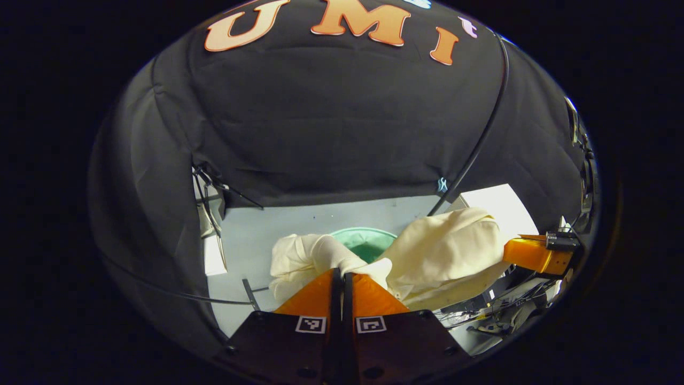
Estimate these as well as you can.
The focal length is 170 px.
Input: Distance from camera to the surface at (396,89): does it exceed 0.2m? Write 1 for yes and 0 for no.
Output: 1
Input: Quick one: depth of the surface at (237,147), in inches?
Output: 27in
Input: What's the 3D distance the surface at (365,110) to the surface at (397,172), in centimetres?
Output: 47cm
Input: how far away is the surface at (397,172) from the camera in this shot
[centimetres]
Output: 96cm
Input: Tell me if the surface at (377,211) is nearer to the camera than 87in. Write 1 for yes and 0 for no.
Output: 1
